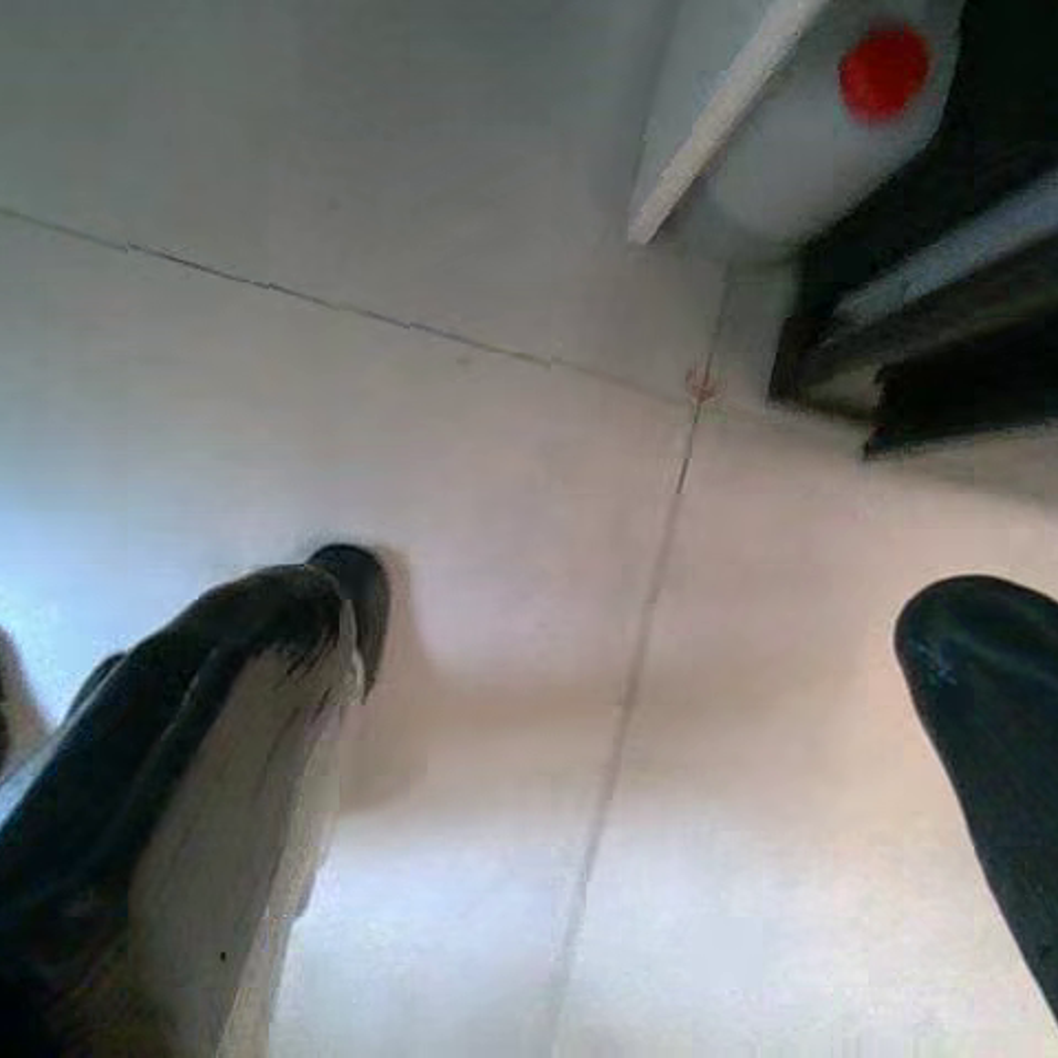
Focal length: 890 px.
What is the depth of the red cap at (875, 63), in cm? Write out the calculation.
Actual size ≈ 4.1 cm
Edge pixels: (856, 44), (911, 99)
Apparent size = √((911 − 856)² + (99 − 44)²) = 78 px
Depth = focal length × actual size ÷ apparent size = 890 × 4.1 ÷ 78 = 46.8 cm
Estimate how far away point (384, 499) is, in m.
0.65
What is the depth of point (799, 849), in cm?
70.6
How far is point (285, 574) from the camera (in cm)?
9.4
